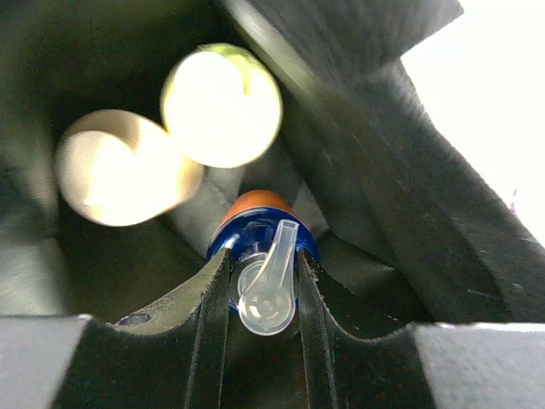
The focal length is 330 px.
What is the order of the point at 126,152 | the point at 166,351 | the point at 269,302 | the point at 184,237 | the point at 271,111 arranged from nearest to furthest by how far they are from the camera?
the point at 166,351 < the point at 269,302 < the point at 126,152 < the point at 271,111 < the point at 184,237

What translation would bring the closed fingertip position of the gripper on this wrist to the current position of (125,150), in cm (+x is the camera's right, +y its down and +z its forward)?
(-7.4, -5.0, 2.6)

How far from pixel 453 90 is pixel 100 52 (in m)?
0.31

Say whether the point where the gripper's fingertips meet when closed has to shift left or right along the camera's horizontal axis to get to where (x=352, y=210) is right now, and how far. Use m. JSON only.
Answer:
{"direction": "right", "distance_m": 0.066}

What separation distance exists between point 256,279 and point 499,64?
13.79 inches

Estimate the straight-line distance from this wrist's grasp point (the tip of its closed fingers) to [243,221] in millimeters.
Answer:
18

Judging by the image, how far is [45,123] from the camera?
0.17 m

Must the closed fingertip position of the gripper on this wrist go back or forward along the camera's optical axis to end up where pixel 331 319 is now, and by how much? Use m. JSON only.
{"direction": "back", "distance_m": 0.074}

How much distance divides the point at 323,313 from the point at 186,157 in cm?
16.9

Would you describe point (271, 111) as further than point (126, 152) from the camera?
Yes

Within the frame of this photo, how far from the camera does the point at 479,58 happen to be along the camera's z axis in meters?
0.33

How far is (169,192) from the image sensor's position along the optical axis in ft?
0.68

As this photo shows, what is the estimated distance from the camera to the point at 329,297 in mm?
91

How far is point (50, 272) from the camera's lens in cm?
16.1

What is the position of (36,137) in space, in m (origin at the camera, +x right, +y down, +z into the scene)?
(-0.116, -0.034, 0.162)

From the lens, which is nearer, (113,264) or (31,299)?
(31,299)

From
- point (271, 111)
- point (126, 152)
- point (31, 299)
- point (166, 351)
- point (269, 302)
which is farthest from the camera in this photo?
point (271, 111)

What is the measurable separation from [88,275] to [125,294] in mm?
31

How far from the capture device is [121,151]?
6.87 inches

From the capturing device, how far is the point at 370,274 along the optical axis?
0.862 ft

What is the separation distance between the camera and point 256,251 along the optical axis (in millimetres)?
141

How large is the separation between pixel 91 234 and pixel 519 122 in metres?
0.40

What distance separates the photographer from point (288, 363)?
236 millimetres

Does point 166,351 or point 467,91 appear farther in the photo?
point 467,91

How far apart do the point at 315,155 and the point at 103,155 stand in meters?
0.16

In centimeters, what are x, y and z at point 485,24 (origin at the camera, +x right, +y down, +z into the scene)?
(20.9, -17.9, 32.3)

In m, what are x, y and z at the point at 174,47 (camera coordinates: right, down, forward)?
(-0.063, -0.102, 0.212)
